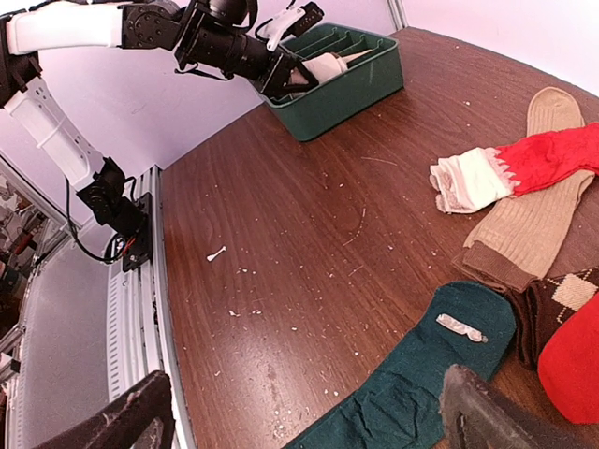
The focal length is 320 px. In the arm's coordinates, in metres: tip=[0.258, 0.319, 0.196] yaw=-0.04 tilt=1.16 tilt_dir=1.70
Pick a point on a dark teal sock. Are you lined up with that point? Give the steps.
Dark teal sock: at (391, 413)
Going straight down, the gripper lands at: (389, 423)
Offset right in the image ≈ 0.003 m
Offset up in the image ≈ 0.007 m
Image right, in the arm's axes = (cos(yaw), sin(yaw)) = (cos(-0.04), sin(-0.04)) = (0.999, -0.040)
Image up, in the arm's axes = (-sin(yaw), cos(yaw)) = (0.040, 0.999)
Move = offset right × image right + offset up × image up = 0.003 × (0.999, -0.040) + 0.007 × (0.040, 0.999) = (0.003, 0.007) m
New position = tip + move = (0.258, 0.319) + (0.003, 0.007) = (0.261, 0.326) m
Length of the move = √(0.003² + 0.007²) = 0.008 m
Lined up (within 0.02 m)? 0.008 < 0.02, so yes
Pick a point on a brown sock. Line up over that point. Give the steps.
Brown sock: at (525, 228)
Going straight down, the gripper lands at: (389, 423)
Offset right in the image ≈ 0.164 m
Offset up in the image ≈ 0.145 m
Image right, in the arm's axes = (cos(yaw), sin(yaw)) = (cos(-0.04), sin(-0.04)) = (0.999, -0.040)
Image up, in the arm's axes = (-sin(yaw), cos(yaw)) = (0.040, 0.999)
Move = offset right × image right + offset up × image up = 0.164 × (0.999, -0.040) + 0.145 × (0.040, 0.999) = (0.170, 0.138) m
New position = tip + move = (0.258, 0.319) + (0.170, 0.138) = (0.428, 0.457) m
Length of the move = √(0.170² + 0.138²) = 0.219 m
Lined up before the move (within 0.02 m)? 0.219 ≥ 0.02, so no
